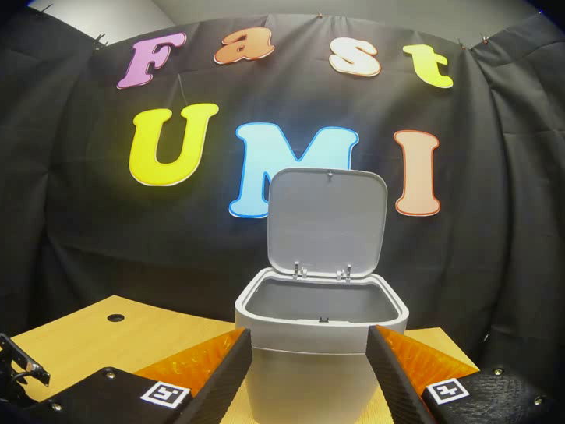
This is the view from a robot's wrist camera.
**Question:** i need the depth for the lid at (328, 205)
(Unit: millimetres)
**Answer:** 425 mm

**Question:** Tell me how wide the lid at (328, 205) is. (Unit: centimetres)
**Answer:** 20.6 cm

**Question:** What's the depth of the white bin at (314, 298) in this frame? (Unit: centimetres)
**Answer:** 44.2 cm

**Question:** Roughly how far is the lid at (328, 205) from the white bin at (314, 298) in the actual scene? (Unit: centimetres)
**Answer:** 19.6 cm

